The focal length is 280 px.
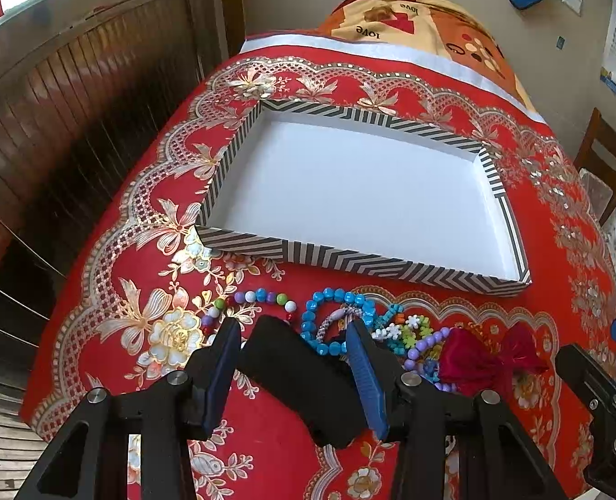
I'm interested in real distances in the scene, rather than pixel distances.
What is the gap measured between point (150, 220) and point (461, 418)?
0.31m

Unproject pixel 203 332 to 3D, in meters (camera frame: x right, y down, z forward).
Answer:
(-0.086, 0.068, 0.212)

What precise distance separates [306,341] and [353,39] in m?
0.57

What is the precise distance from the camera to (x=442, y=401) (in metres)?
0.06

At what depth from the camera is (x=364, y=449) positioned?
0.568 ft

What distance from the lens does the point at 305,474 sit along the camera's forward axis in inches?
6.34

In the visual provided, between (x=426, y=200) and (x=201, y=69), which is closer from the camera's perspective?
(x=426, y=200)

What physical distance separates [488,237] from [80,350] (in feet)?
1.51

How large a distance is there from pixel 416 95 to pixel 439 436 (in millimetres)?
515

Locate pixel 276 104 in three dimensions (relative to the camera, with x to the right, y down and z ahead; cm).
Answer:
(-4.1, -20.0, 34.5)

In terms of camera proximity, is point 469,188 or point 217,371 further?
point 469,188

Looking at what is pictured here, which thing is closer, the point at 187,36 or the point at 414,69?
the point at 414,69

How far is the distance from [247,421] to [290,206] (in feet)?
0.68

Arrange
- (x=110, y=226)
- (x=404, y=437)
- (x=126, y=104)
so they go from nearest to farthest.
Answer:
1. (x=404, y=437)
2. (x=110, y=226)
3. (x=126, y=104)

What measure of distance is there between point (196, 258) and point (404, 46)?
0.55 m

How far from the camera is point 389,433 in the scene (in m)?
0.06

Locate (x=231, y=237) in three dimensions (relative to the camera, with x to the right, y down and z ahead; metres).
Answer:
(-0.063, -0.011, 0.225)

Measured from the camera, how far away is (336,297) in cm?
23.3

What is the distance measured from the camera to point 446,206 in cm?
30.3

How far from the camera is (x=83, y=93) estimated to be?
10.97 inches

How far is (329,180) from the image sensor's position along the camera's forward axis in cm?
30.9

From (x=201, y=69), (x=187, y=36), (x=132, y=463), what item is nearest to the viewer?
(x=132, y=463)

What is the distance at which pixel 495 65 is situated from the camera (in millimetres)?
465
